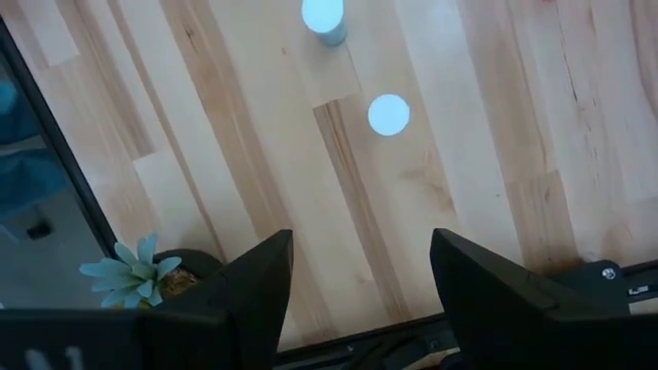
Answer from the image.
Prompt: How far must the jaws travel forward to reach the level of the small potted plant at (x=138, y=269) (cm)? Digits only.
Response: 10.9

Prompt: Using the camera on the wrist, should the hand be nudged up or down to point right at the small potted plant at (x=138, y=269)?
Response: down

Prompt: How big is the sideways gap from the hand to the small potted plant at (x=138, y=269), and which way (cm)? Digits only. Positive means right.
Response: -15.5

